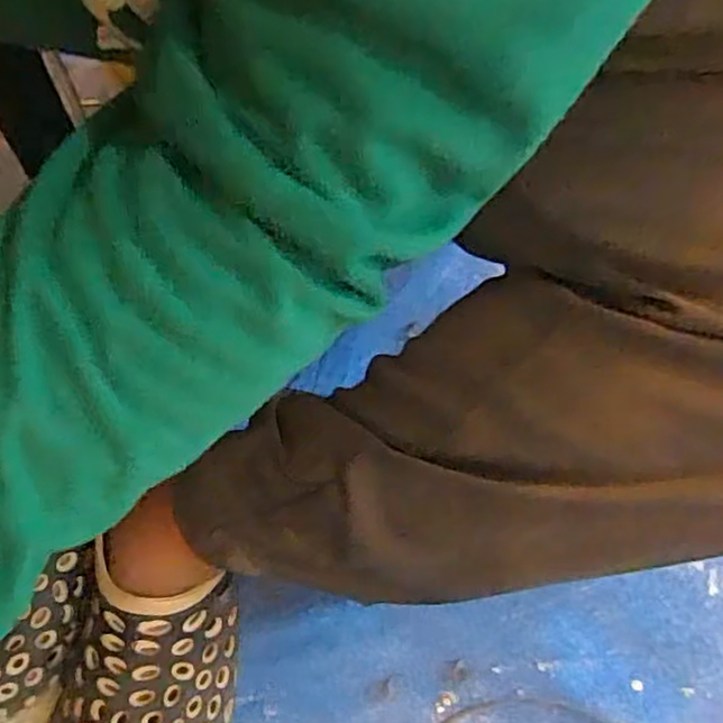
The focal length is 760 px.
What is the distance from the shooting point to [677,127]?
264 millimetres

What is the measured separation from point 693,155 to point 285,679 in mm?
374

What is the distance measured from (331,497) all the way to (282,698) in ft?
0.63

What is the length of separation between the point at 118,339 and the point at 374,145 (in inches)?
3.31

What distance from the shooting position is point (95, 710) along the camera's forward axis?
0.40 m

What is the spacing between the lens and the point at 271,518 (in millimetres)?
388

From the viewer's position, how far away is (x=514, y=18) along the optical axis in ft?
0.62

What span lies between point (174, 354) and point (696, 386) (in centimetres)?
16.9

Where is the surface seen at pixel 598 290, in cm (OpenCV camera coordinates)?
(7.8, -2.0, 28.6)

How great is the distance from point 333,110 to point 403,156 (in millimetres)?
24

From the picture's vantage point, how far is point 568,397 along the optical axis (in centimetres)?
29.3

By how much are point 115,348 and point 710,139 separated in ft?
0.60

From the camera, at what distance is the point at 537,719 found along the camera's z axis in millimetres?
484

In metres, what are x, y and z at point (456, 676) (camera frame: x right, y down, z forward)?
(0.062, 0.210, 0.491)

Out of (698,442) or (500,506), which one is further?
(500,506)

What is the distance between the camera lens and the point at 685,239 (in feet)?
0.86

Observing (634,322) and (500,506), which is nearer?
(634,322)

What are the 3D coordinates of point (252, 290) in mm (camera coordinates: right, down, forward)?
(-32, -18, 217)

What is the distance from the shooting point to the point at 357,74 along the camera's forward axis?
0.19m

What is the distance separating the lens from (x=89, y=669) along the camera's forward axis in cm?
41.1

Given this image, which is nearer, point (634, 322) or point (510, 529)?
point (634, 322)
